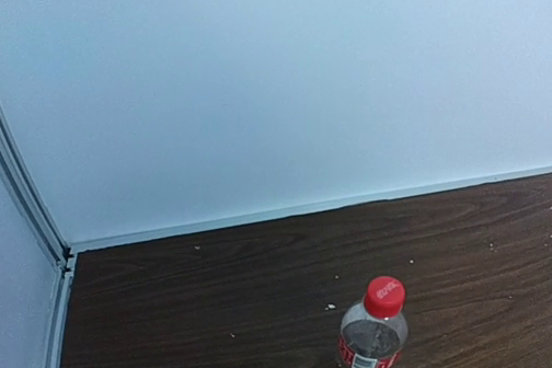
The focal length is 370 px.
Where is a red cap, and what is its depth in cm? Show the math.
Pixel: (383, 302)
Edges: (378, 318), (391, 277)
Size in the image = √((391 - 378)² + (318 - 277)²) = 43 px
True size ≈ 3.4 cm
Depth = focal length · true size / size in the image = 370 · 3.4 / 43 = 29.3 cm
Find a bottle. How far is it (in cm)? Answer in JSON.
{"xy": [374, 326], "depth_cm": 29.2}
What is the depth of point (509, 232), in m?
0.56
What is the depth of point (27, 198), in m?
0.43
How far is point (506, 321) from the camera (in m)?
0.43
